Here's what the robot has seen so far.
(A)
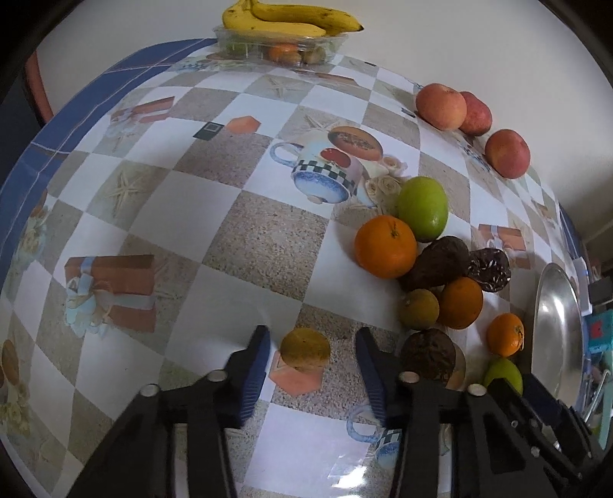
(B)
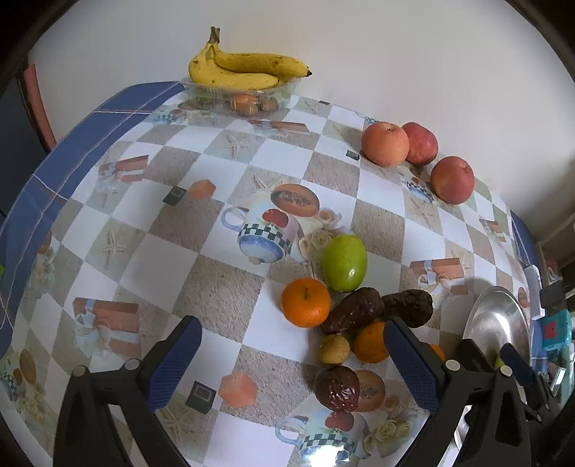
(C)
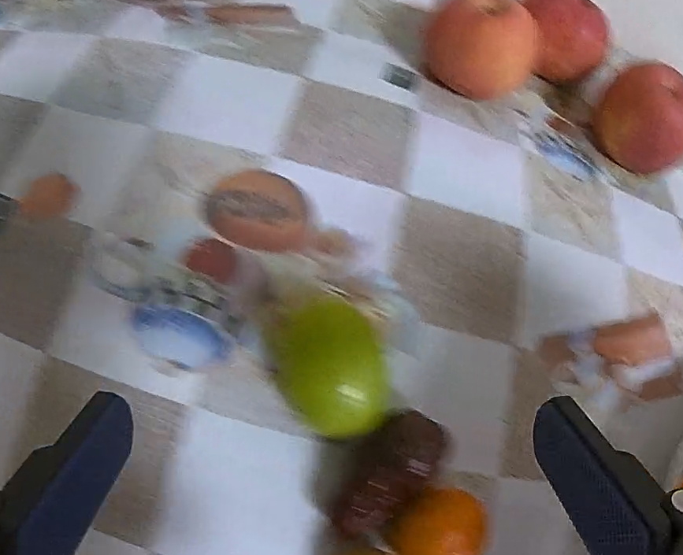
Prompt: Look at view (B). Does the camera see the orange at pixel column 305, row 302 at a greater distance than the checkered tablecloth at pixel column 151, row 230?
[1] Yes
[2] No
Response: [2]

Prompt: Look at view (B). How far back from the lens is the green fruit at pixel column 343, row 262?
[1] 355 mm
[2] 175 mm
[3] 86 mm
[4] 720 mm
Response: [2]

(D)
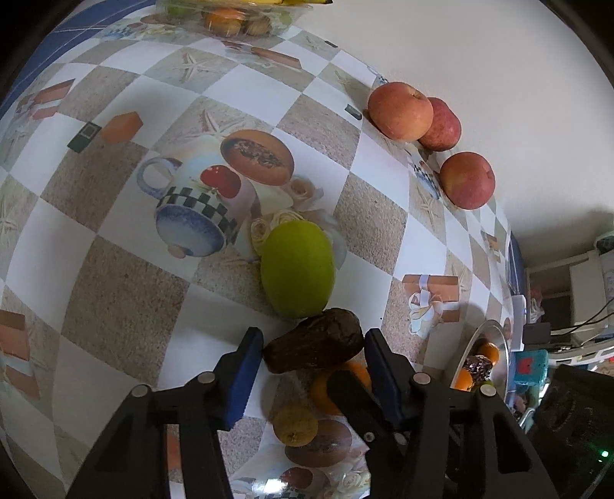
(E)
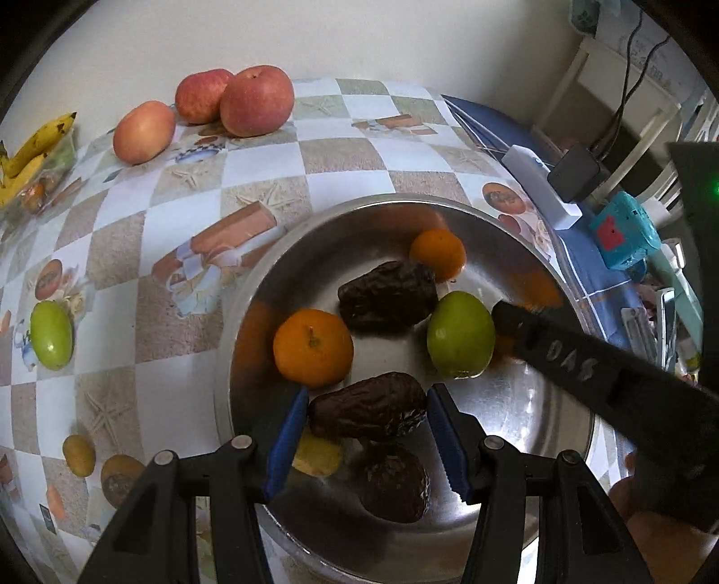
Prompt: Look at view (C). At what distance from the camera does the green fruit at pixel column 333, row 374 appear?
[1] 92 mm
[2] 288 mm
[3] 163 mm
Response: [3]

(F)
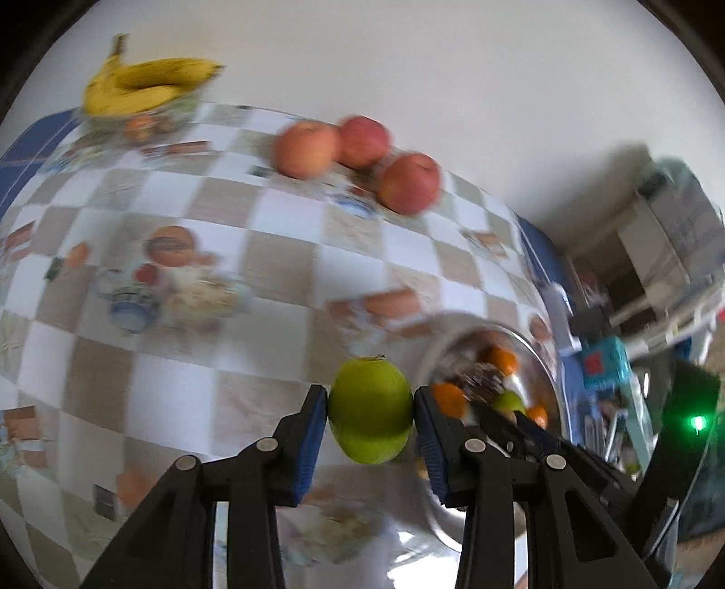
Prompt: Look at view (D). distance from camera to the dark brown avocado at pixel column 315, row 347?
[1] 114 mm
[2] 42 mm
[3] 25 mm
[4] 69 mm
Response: [1]

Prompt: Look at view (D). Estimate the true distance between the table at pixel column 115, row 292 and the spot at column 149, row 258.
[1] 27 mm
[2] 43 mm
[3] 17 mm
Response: [1]

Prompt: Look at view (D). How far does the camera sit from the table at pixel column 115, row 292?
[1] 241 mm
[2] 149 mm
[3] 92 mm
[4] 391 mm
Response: [3]

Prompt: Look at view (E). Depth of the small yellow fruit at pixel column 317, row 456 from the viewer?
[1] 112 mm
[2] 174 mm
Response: [1]

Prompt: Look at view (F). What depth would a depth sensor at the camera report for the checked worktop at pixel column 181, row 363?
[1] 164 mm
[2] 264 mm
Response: [1]

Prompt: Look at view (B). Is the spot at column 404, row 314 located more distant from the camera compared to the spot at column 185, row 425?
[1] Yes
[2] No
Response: [1]

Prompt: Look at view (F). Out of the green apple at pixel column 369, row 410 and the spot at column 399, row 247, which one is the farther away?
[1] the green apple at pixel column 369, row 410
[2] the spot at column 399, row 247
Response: [2]

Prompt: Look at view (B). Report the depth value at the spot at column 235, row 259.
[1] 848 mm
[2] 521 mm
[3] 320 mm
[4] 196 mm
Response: [4]

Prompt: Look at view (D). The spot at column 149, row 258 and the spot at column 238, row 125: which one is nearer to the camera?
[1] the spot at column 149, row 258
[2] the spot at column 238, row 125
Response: [1]

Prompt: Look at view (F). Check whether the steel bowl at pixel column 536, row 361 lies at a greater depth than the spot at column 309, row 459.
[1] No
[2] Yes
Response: [2]

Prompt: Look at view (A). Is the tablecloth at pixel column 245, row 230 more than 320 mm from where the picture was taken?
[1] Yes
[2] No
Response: [2]

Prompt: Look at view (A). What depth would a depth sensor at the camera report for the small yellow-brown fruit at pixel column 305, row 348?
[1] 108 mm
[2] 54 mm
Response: [1]

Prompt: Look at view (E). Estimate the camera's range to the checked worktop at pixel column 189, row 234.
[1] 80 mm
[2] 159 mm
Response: [2]

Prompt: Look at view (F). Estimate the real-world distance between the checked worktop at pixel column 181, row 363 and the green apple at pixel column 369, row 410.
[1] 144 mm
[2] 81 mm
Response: [1]

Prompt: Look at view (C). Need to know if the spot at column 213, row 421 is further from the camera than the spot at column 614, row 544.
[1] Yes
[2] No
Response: [1]

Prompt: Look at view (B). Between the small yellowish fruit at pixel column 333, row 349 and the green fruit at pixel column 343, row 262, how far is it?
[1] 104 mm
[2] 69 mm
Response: [2]

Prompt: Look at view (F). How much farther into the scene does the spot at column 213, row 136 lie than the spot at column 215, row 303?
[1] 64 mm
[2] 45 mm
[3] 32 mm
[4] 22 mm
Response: [1]

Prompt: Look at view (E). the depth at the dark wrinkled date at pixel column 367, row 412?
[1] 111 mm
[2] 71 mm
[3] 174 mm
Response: [1]

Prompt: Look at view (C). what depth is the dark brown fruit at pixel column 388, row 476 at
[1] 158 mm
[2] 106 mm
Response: [1]

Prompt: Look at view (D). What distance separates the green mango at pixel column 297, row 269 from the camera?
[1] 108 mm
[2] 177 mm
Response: [1]

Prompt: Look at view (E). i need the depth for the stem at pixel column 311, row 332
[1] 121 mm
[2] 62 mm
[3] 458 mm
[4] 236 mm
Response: [1]

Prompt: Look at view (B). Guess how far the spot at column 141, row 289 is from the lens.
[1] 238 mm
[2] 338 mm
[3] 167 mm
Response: [3]

